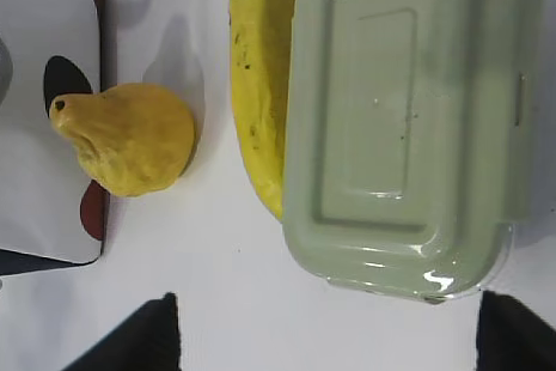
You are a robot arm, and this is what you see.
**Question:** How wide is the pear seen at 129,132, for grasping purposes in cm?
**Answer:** 6.9 cm

